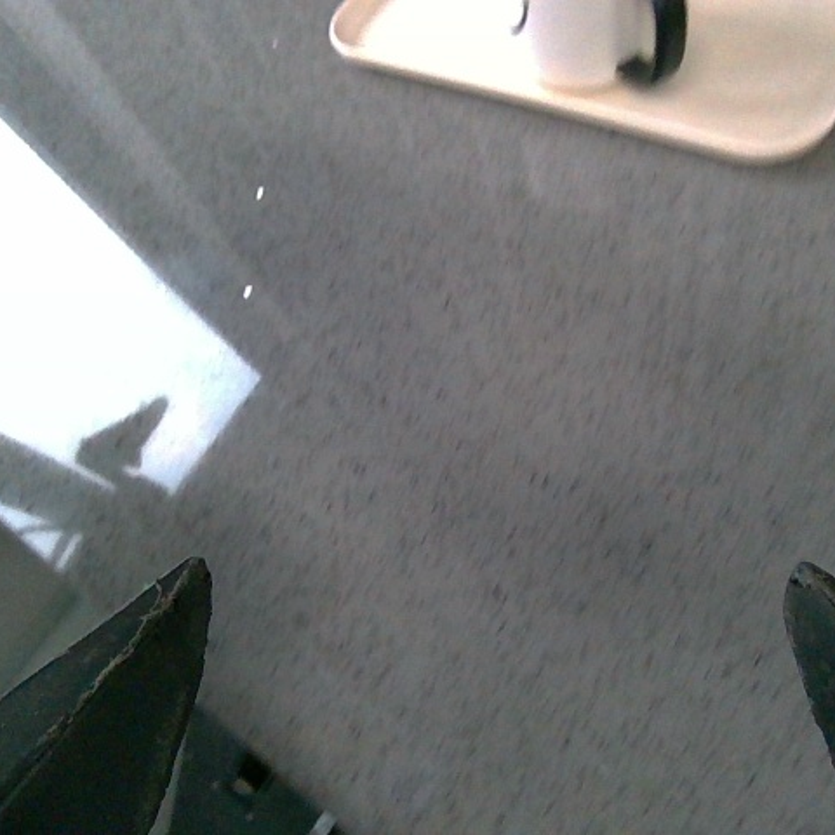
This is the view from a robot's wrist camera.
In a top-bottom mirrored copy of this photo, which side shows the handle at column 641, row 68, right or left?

Right.

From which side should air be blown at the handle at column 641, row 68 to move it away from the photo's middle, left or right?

Left.

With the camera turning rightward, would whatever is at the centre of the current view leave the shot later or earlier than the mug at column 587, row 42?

Earlier.

